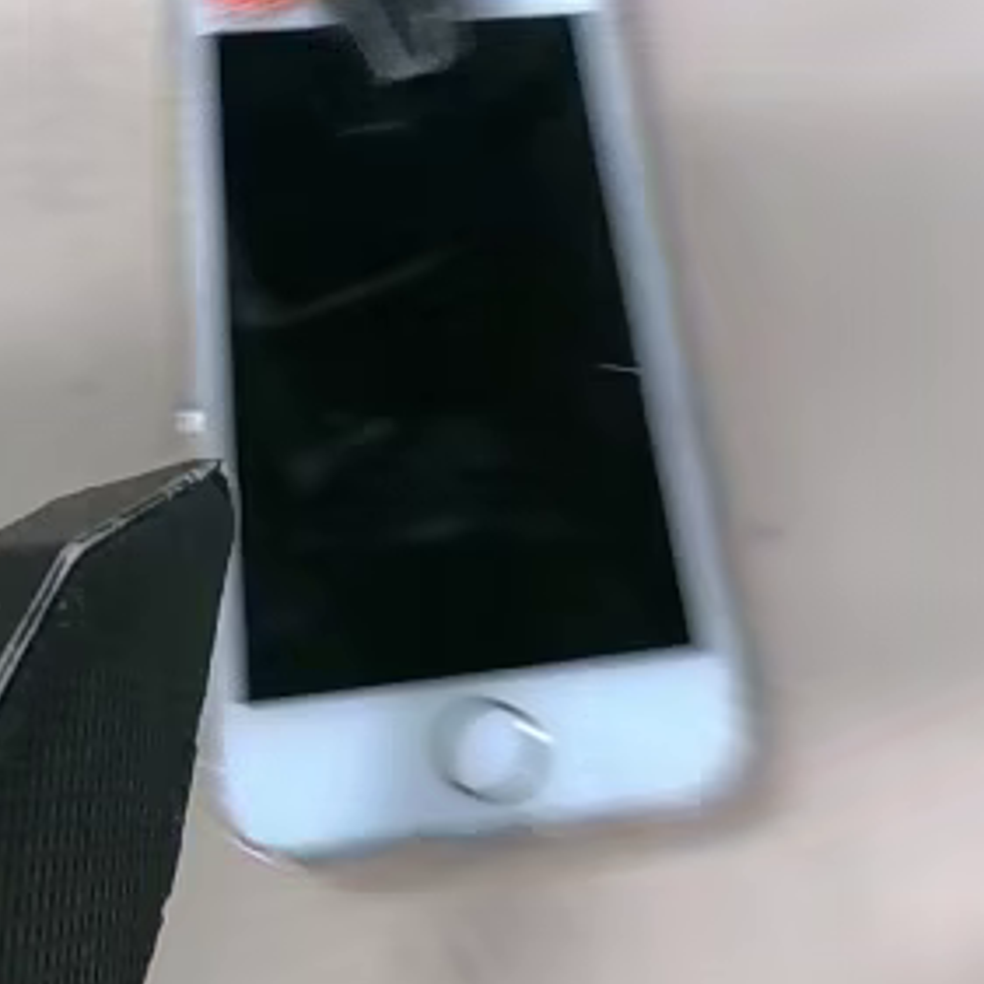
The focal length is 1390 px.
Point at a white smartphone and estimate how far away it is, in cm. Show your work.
Position in the image: (484, 635)
Edges: (199, 399), (689, 378)
Size in the image = √((689 − 199)² + (399 − 378)²) = 490 px
Actual size ≈ 5.8 cm
Distance = focal length × actual size ÷ size in the image = 1390 × 5.8 ÷ 490 = 16.5 cm
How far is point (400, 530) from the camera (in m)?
0.154
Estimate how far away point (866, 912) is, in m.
0.149
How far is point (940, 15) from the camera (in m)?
0.190
